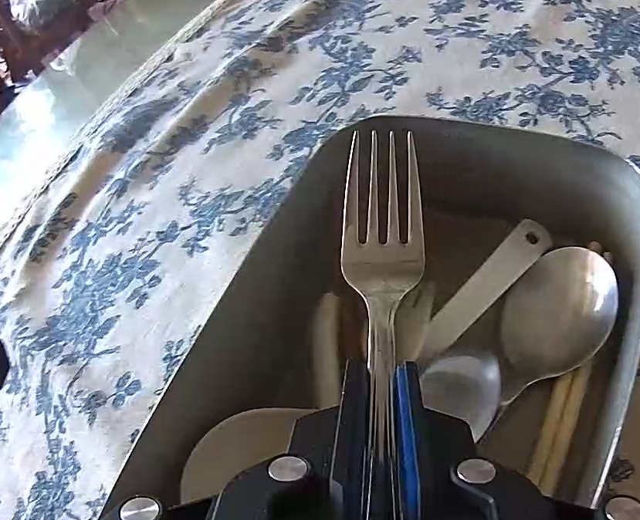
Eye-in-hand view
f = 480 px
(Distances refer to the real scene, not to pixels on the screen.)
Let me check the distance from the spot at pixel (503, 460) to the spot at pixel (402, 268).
~0.073 m
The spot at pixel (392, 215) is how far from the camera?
0.159 m, roughly.
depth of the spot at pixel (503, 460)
Roughly 0.139 m.
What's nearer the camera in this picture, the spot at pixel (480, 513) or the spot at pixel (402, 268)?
Going with the spot at pixel (480, 513).
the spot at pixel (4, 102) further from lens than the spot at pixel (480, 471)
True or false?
true
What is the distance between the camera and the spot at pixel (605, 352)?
It's roughly 0.141 m from the lens.
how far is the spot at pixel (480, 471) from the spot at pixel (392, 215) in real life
Just about 0.099 m.
